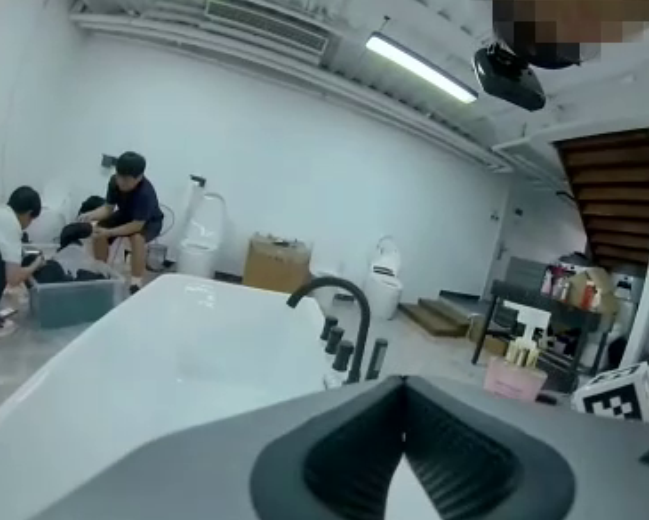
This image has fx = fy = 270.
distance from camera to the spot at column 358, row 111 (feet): 10.5
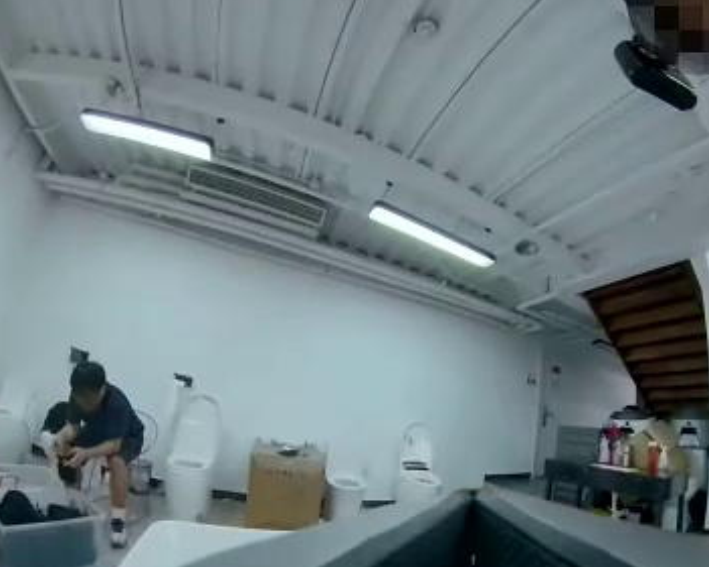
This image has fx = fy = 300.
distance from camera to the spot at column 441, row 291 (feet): 11.1
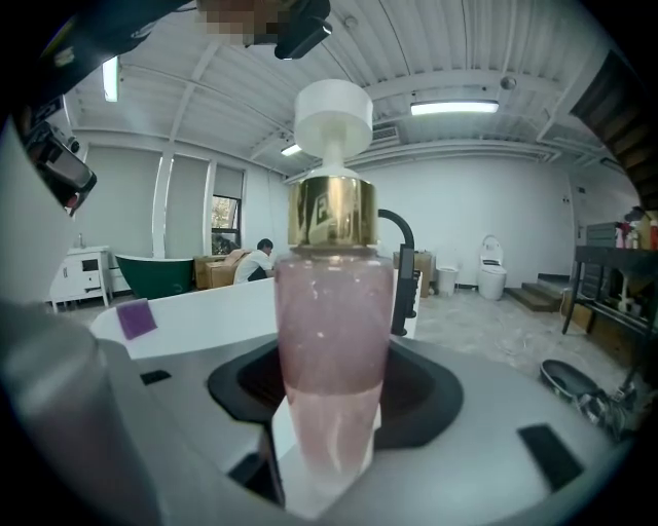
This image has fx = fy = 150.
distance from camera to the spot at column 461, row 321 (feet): 4.3
